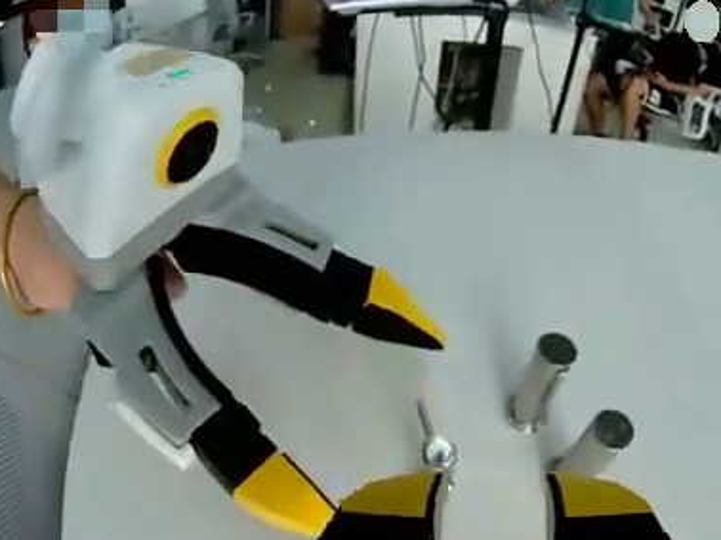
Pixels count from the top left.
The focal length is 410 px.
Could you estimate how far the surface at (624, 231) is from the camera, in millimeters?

Around 325 mm.

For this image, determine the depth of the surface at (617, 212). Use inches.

Around 13.8 in.

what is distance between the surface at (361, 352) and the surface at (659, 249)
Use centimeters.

Around 29.2 cm.

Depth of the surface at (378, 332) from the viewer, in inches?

Around 7.5 in.

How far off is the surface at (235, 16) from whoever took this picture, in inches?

Around 135.4 in.

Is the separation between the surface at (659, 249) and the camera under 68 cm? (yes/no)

Yes.

